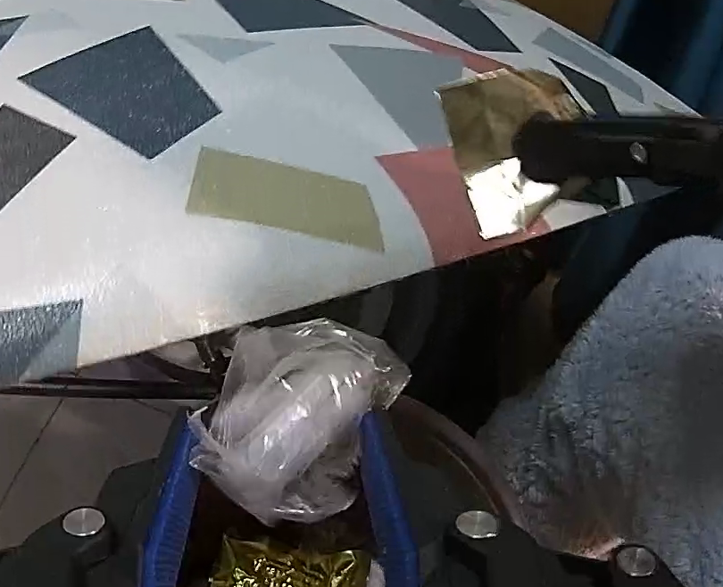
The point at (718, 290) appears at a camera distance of 11.7 in.
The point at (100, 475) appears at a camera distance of 23.5 in.
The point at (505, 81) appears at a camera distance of 6.8 in.
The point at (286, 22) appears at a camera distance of 15.2 in.
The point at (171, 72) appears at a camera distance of 11.8 in.
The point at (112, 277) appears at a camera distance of 7.6 in.
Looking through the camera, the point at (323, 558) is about 17.2 in away.
